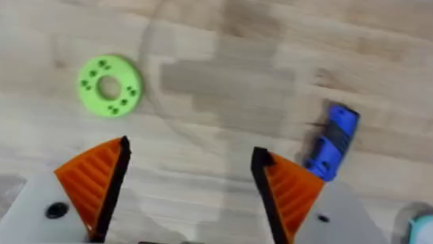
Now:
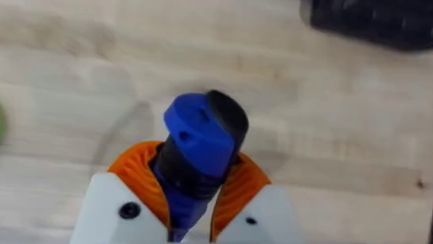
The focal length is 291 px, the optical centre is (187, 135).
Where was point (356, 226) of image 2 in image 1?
[423, 190]
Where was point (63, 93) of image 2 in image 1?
[194, 64]
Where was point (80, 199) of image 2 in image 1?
[199, 152]
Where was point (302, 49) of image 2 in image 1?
[427, 32]
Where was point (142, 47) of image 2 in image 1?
[270, 24]
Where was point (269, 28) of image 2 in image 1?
[400, 8]
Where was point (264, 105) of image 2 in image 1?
[373, 84]
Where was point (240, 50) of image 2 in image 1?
[365, 30]
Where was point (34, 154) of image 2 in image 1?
[165, 114]
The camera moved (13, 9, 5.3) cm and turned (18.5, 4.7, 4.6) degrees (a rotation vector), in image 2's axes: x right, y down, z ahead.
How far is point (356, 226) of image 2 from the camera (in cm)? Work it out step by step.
Same point in image 1: (423, 190)
Lens distortion: small
Corrected for the turn = (423, 190) rotated by (-18.5, -4.7, -4.6) degrees = (416, 270)
Parallax in x = 416 - 356 = 60 px
Pixels from centre = 416 - 187 = 229 px
Depth = (focal length * move right - pixels from centre * move ahead) / parallax = (291 * 13 - 229 * 5.3) / 60 = (3783 - 1213.7) / 60 = 2569.3 / 60 = 42.8 cm
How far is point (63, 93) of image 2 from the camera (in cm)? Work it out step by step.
Same point in image 1: (194, 64)
Lens distortion: small
Corrected for the turn = (194, 64) rotated by (-18.5, -4.7, -4.6) degrees = (168, 160)
Parallax in x = 168 - 63 = 105 px
Pixels from centre = 168 - 187 = -19 px
Depth = (focal length * move right - pixels from centre * move ahead) / parallax = (291 * 13 - (-19) * 5.3) / 105 = (3783 - (-100.7)) / 105 = 3883.7 / 105 = 37.0 cm
